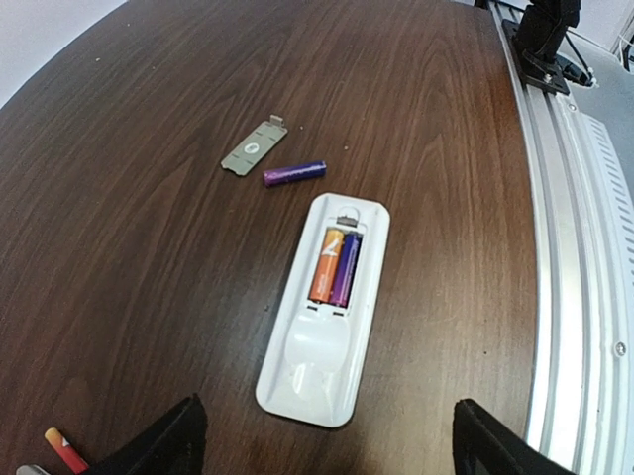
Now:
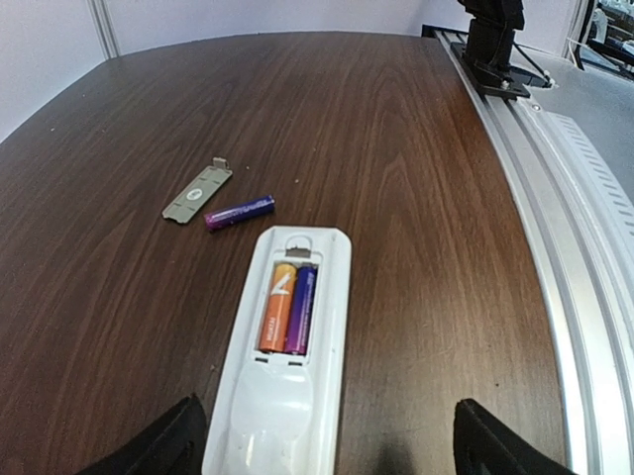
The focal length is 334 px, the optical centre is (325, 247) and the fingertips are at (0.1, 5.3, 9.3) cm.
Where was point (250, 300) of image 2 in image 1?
[304, 257]
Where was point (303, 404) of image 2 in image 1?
[341, 346]
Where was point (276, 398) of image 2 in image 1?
[321, 339]
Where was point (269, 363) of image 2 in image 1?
[318, 311]
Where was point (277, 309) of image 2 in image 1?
[326, 267]
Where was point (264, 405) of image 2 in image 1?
[311, 343]
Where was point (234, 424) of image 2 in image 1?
[286, 356]
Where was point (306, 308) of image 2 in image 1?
[350, 269]
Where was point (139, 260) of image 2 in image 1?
[199, 206]
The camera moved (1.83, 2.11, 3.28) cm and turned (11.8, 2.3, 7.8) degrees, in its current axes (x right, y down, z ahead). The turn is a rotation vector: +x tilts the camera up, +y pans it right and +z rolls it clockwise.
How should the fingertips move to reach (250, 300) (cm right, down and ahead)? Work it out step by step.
Same point in image 1: (304, 257)
Lens distortion: small
Corrected for the turn = (304, 257) rotated by (-11.8, -2.3, -7.8) degrees = (296, 331)
Shift in x = 296 - 250 = 46 px
Pixels from centre = 296 - 325 = -29 px
Depth = (focal length × move right - pixels from centre × move ahead) / shift = (334 × 1.83 - (-29) × 3.28) / 46 = (611.22 - (-95.12)) / 46 = 706.34 / 46 = 15.4 cm
Right of the camera ≈ -3.6 cm
Down from the camera ≈ 2.5 cm
Offset = (right, down, depth) - fingertips = (-3.6, 2.5, 15.4) - (0.1, 5.3, 9.3) = (-3.7, -2.8, 6.1) cm
Between the fingers? no
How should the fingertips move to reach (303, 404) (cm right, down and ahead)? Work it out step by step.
Same point in image 1: (341, 346)
Lens distortion: large, but it mostly cancels out here
Corrected for the turn = (341, 346) rotated by (-11.8, -2.3, -7.8) degrees = (348, 424)
Shift in x = 348 - 303 = 45 px
Pixels from centre = 348 - 325 = 23 px
Depth = (focal length × move right - pixels from centre × move ahead) / shift = (334 × 1.83 - 23 × 3.28) / 45 = (611.22 - 75.44) / 45 = 535.78 / 45 = 11.9 cm
Right of the camera ≈ -0.9 cm
Down from the camera ≈ 6.1 cm
Offset = (right, down, depth) - fingertips = (-0.9, 6.1, 11.9) - (0.1, 5.3, 9.3) = (-1.0, 0.8, 2.6) cm
Between the fingers? no
